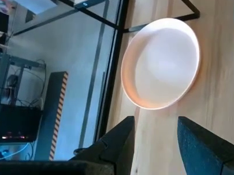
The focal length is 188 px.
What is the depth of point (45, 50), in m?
2.998
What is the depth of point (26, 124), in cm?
258.1
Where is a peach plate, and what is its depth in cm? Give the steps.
Position in the image: (161, 62)
Opposite edges: (148, 108), (173, 19)
Size in pixels = sqrt((173 - 148)^2 + (108 - 19)^2) = 92 px
Actual size: about 18.4 cm
Depth = focal length * actual size / size in pixels = 188 * 18.4 / 92 = 37.6 cm
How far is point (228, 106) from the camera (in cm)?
29.2
